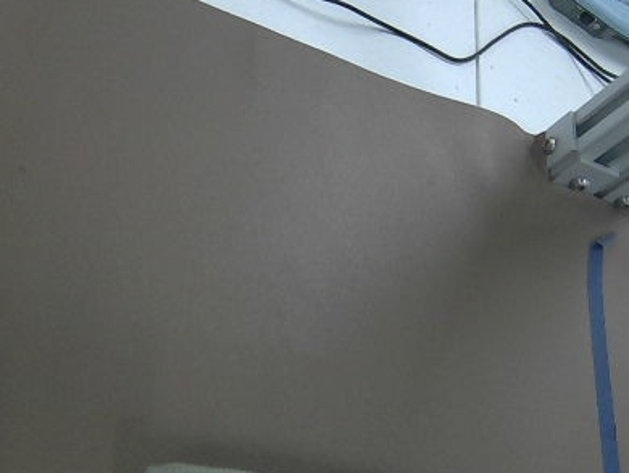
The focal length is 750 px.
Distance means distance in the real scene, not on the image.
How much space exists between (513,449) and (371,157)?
0.483 feet

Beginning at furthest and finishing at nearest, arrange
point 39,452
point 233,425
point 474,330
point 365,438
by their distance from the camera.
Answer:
point 474,330 → point 365,438 → point 233,425 → point 39,452

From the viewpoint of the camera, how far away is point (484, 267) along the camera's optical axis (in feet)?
1.17

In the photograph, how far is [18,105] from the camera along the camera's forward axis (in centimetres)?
29.0

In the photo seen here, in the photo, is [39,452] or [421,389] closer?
[39,452]

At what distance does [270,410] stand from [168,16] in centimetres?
18.1

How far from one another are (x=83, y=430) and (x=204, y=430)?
0.136 feet

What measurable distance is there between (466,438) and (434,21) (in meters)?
0.39

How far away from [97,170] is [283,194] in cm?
7.8

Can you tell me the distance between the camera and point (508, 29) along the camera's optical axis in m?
0.64

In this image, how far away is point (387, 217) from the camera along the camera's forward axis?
345mm

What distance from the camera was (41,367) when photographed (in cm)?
24.9

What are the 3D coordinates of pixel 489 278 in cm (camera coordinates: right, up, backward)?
(8.3, -2.0, -35.6)

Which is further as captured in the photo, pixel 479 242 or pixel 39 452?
pixel 479 242

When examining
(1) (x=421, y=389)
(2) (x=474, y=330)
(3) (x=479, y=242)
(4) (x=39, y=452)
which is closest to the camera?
(4) (x=39, y=452)

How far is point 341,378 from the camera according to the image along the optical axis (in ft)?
0.97

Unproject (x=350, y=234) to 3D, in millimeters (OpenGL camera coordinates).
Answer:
(16, 1, -331)

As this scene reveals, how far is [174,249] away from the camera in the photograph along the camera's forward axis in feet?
0.95

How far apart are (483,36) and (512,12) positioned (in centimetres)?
5.4

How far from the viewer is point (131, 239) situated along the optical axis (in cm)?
28.5

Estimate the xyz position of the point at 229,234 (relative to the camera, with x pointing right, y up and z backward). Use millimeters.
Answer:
(-34, 1, -304)

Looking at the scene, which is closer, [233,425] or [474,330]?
[233,425]

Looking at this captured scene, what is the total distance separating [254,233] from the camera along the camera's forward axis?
1.016 feet
